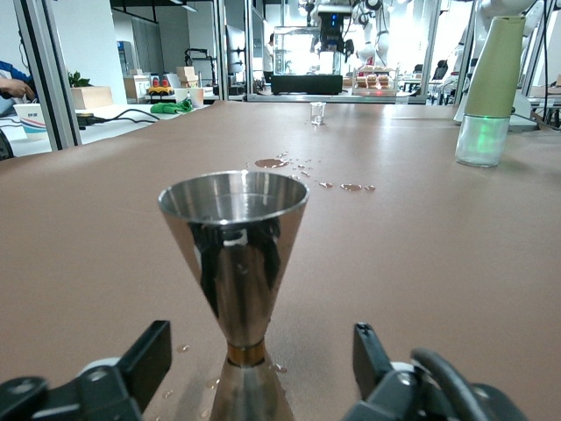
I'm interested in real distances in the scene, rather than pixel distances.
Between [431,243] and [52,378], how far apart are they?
1.024 ft

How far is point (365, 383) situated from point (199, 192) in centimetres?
9.4

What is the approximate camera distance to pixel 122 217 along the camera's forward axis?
382 millimetres

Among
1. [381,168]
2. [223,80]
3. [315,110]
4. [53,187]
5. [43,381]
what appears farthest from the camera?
[223,80]

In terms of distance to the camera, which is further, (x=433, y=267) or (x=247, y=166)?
(x=247, y=166)

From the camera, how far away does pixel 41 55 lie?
56.3 cm

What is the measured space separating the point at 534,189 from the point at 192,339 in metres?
0.503

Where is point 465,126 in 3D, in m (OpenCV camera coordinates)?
(0.324, -0.155, 0.599)

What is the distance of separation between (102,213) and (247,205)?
0.329 metres

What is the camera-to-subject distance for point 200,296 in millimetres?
249

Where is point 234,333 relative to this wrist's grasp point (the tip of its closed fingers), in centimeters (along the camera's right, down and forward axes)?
(-0.7, -2.0, -4.4)

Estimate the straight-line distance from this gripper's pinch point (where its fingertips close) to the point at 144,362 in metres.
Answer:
0.058

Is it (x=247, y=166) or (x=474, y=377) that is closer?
(x=474, y=377)

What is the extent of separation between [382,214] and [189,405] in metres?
0.293

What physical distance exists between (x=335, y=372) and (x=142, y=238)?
233mm

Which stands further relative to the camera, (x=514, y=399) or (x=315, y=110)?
(x=315, y=110)

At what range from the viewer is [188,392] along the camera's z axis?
175mm

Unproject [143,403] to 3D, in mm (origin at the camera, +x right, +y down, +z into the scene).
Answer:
(-52, 70, 125)

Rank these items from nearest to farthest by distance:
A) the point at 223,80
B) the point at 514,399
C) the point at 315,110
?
the point at 514,399, the point at 315,110, the point at 223,80

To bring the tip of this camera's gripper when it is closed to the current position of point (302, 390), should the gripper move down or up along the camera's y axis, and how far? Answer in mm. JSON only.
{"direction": "down", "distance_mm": 30}

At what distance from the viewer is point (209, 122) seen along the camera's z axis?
1.090 m

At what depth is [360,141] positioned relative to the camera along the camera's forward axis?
800 mm

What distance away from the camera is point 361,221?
375 millimetres

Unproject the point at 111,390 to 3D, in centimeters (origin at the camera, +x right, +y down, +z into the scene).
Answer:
(-5.0, 5.2, 9.9)

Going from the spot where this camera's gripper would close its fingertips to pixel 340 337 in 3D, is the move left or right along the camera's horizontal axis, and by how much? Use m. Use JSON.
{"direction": "right", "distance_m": 0.046}

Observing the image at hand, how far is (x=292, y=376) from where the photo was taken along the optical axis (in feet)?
0.605

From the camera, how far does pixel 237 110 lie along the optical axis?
1.387 m
